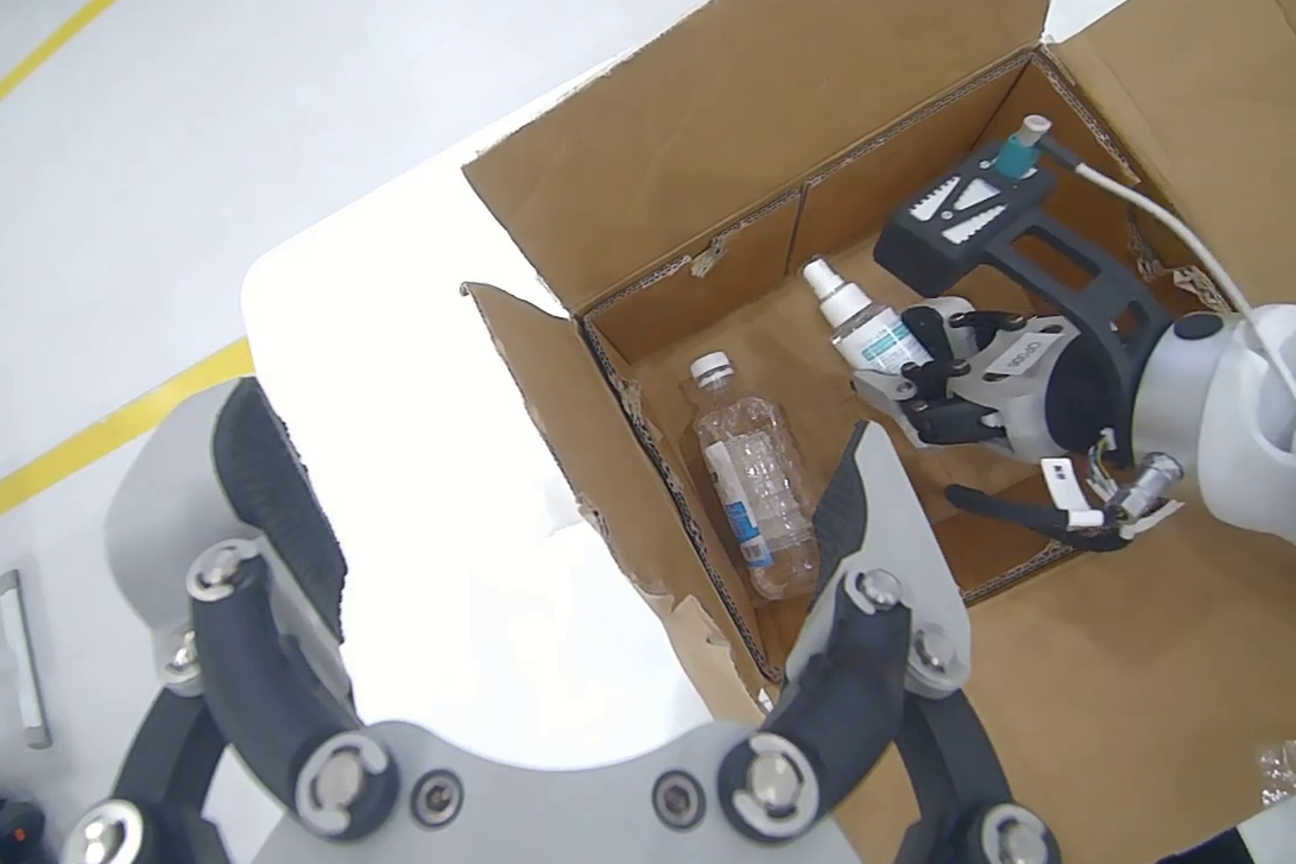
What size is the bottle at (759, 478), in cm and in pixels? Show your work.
Real size ≈ 18.6 cm
Endpoints: (713, 352), (801, 594)
Size in pixels = √((801 - 713)² + (594 - 352)²) = 258 px
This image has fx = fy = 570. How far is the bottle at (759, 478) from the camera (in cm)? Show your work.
Depth = focal length · real size / size in pixels = 570 · 18.6 / 258 = 41.1 cm
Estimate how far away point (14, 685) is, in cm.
143.3
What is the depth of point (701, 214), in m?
0.323
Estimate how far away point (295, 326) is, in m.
0.600
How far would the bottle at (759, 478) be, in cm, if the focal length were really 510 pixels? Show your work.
Depth = focal length · real size / size in pixels = 510 · 18.6 / 258 = 36.8 cm
